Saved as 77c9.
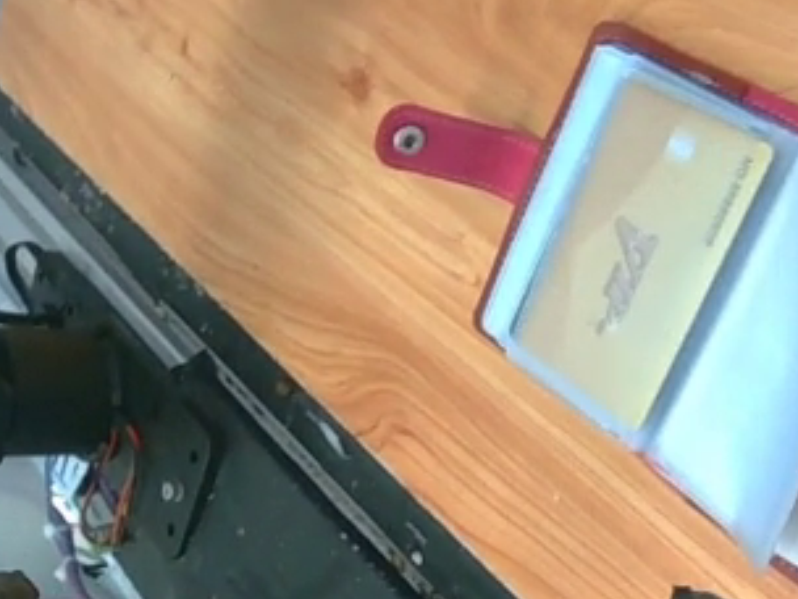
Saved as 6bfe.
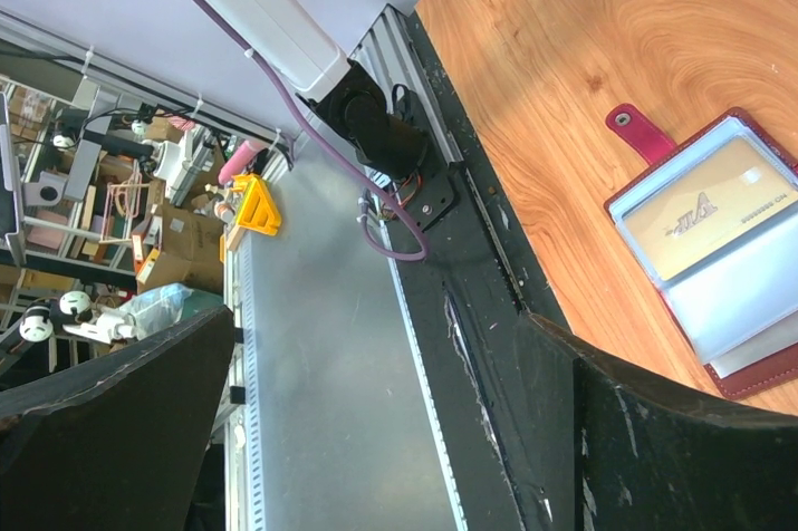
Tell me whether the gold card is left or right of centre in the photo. right
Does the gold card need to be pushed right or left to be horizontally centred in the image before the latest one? left
